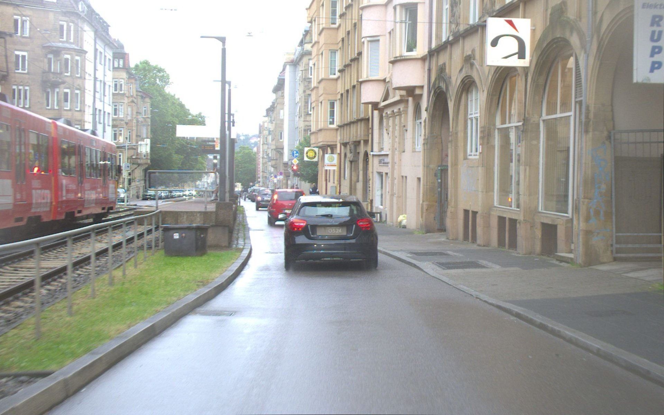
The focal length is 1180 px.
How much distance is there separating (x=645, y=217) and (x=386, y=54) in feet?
102

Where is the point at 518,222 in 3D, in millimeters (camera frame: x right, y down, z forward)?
(4339, 433, 27265)

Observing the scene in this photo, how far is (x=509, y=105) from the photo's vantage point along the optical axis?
95.1 ft

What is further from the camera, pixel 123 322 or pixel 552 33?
pixel 552 33

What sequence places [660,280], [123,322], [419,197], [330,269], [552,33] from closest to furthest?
1. [123,322]
2. [660,280]
3. [330,269]
4. [552,33]
5. [419,197]

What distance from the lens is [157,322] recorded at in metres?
12.8

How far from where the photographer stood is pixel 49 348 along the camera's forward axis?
10591 mm

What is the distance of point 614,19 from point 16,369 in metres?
13.4

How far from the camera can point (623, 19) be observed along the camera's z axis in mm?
19166

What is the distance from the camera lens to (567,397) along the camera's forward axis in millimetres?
8889

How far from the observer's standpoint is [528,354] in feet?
37.1

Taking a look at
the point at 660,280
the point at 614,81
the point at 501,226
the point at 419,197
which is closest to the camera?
the point at 660,280

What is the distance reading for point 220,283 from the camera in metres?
18.4

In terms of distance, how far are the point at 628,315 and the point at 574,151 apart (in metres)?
11.6

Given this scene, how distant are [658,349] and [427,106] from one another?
31.5m

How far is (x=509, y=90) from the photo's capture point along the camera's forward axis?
94.3 feet

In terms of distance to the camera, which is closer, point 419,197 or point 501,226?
point 501,226

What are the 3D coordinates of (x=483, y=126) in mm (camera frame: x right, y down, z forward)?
(4161, -2048, 31965)

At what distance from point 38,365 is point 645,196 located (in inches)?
539

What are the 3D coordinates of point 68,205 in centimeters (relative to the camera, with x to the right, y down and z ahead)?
(-794, 6, 3601)

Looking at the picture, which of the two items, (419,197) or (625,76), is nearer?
(625,76)

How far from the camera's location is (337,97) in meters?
76.3

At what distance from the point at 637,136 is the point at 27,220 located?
16.4m
